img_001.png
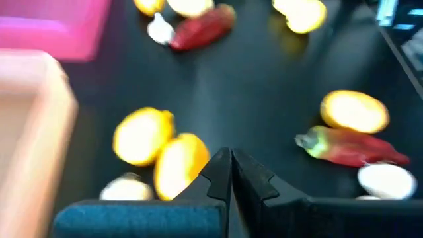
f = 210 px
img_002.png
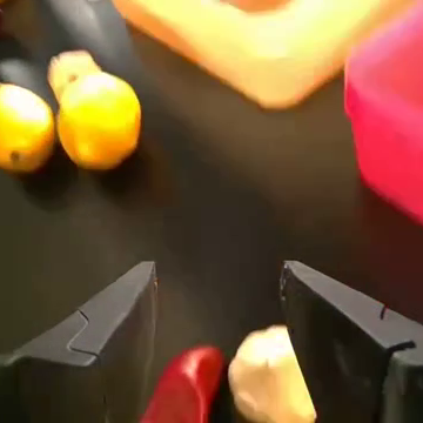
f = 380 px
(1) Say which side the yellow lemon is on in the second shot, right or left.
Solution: Left.
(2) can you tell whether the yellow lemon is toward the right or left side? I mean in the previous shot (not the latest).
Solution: Right.
